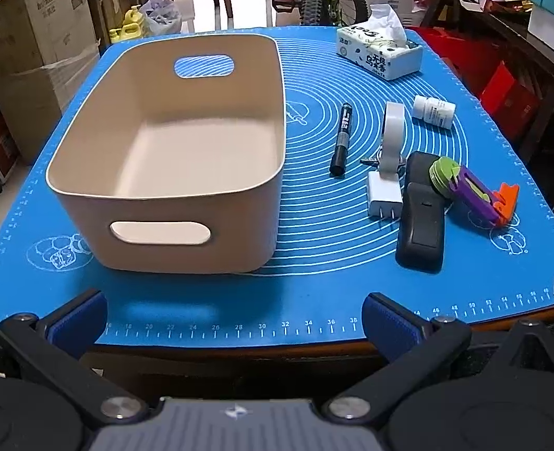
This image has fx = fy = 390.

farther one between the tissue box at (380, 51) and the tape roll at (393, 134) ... the tissue box
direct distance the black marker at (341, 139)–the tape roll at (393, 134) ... 0.096 m
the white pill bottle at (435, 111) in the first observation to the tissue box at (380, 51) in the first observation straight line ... 0.156 m
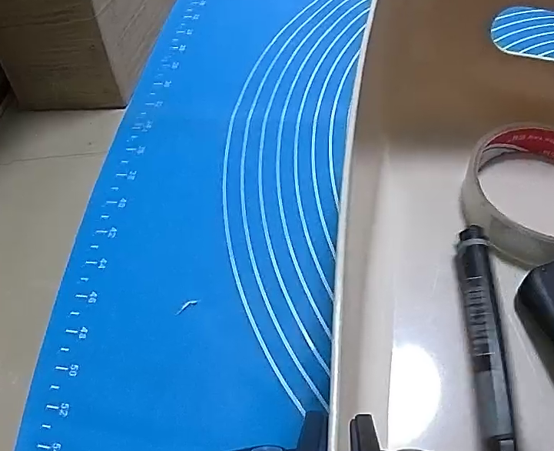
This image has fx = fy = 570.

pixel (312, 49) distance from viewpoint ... 0.377 m
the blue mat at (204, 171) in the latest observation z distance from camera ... 0.318 m
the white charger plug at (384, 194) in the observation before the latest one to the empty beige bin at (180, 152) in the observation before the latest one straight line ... 0.254 m
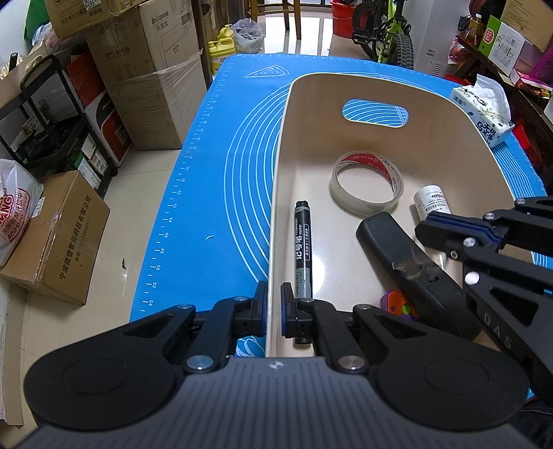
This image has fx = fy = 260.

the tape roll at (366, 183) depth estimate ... 0.299 m
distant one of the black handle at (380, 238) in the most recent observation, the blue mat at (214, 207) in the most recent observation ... the blue mat
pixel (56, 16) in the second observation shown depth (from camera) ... 0.878 m
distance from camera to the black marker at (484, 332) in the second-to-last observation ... 0.237 m
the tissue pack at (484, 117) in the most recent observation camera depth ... 0.331 m
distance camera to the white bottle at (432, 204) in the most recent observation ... 0.245 m
